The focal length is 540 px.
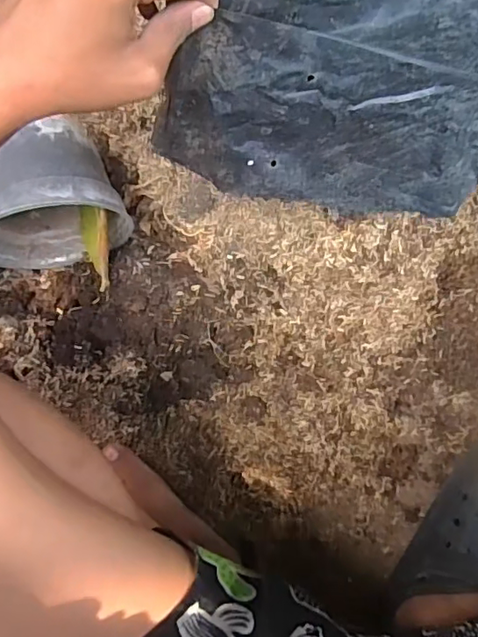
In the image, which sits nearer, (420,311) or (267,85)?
(267,85)

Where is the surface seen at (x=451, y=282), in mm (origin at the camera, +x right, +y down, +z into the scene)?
(209, -36, 524)

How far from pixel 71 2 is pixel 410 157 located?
0.241 meters

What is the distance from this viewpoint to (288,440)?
54.8 cm

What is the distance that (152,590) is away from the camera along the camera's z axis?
34.6 cm

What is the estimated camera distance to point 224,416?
21.85 inches

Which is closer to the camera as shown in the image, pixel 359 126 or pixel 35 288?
pixel 359 126

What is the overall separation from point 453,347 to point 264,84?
355mm

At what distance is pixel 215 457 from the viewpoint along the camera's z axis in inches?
21.93

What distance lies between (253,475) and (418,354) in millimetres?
207

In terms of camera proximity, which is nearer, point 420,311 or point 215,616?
point 215,616

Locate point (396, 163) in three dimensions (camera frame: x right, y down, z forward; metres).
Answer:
(0.112, -0.110, 0.375)

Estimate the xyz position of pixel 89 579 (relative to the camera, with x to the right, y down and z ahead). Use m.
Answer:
(-0.085, 0.148, 0.327)

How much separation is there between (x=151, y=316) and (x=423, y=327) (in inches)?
10.53

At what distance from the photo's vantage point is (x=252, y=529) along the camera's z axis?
56.1 cm

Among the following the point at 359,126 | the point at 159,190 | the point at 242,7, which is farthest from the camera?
the point at 159,190

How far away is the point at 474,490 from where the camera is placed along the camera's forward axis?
509mm

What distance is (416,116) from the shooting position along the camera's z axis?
338 mm

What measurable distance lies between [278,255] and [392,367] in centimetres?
16.7

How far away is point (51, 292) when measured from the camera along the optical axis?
0.535 metres

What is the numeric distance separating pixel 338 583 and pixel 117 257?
39.0 cm

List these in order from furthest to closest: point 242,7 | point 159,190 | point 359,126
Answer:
point 159,190
point 359,126
point 242,7

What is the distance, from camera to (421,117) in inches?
13.34
